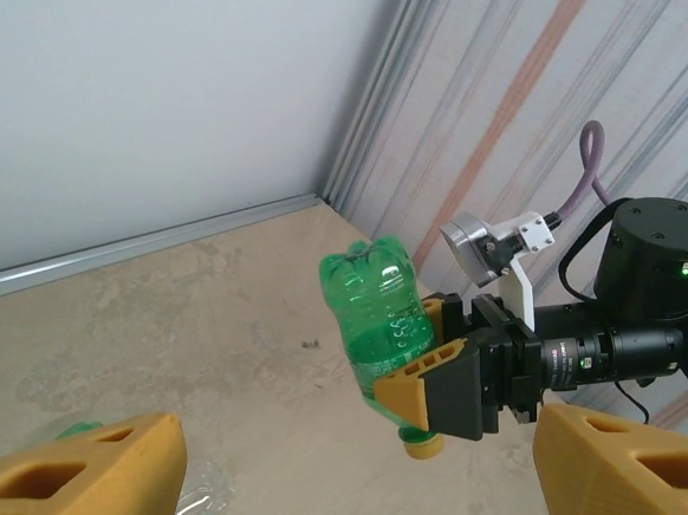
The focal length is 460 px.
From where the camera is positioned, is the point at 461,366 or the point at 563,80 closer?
the point at 461,366

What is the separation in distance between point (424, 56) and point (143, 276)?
63.3cm

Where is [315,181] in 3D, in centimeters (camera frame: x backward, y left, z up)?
(-111.3, 6.9, 18.3)

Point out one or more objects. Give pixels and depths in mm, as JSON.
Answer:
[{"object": "green bottle", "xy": [377, 314], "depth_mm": 295}]

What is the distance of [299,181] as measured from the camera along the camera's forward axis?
3.502ft

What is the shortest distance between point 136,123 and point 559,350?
24.97 inches

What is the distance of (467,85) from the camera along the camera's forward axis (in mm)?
832

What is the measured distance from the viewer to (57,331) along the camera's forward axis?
0.562m

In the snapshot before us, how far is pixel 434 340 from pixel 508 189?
0.610 metres

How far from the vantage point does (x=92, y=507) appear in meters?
0.064

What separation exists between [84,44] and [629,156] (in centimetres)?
78.0

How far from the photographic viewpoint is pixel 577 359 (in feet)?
0.964

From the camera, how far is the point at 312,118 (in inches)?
37.77

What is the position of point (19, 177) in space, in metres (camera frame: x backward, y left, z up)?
(-0.599, 0.422, 0.104)

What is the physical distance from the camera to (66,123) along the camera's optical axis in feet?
1.963

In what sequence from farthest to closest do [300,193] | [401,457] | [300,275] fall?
[300,193], [300,275], [401,457]

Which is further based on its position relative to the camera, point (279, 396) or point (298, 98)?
point (298, 98)

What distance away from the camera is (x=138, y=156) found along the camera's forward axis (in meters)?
0.711
